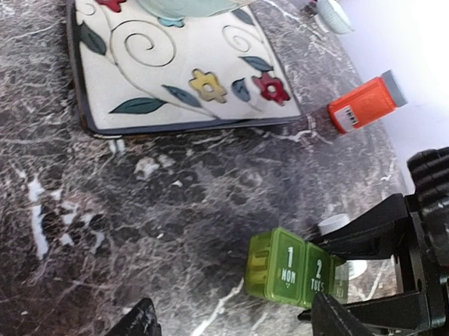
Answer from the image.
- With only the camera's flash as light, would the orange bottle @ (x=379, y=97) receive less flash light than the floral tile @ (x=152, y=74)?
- yes
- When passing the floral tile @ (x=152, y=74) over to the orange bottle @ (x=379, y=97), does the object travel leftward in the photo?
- no
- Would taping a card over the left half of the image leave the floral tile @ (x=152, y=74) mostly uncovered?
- no
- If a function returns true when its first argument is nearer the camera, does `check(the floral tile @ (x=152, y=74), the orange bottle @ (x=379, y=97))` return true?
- yes
